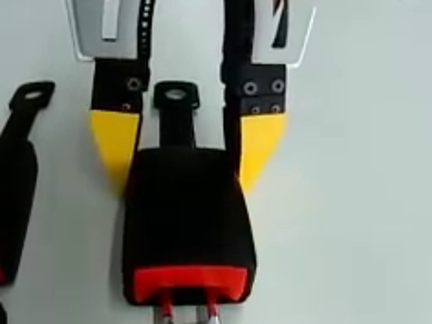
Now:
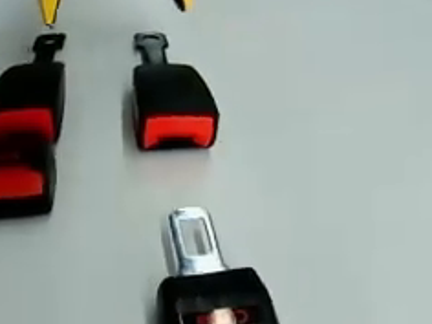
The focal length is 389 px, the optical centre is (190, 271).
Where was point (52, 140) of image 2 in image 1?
[0, 278]
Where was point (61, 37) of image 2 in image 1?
[49, 88]
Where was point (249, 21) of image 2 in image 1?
[307, 61]
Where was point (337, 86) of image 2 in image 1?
[423, 167]
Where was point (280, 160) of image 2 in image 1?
[346, 314]
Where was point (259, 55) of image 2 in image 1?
[321, 117]
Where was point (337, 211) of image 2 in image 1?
out of view
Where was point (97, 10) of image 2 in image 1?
hidden
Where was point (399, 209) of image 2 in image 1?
out of view
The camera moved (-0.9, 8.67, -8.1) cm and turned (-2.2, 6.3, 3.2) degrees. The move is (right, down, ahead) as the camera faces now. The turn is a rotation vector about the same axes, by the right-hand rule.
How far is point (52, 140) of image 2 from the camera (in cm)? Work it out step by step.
Match in image 1: (0, 278)
Lens distortion: too large to triangulate
Depth ≈ 22.0 cm
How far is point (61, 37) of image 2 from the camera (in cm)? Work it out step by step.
Match in image 1: (49, 88)
Lens distortion: too large to triangulate
Depth ≈ 29.3 cm
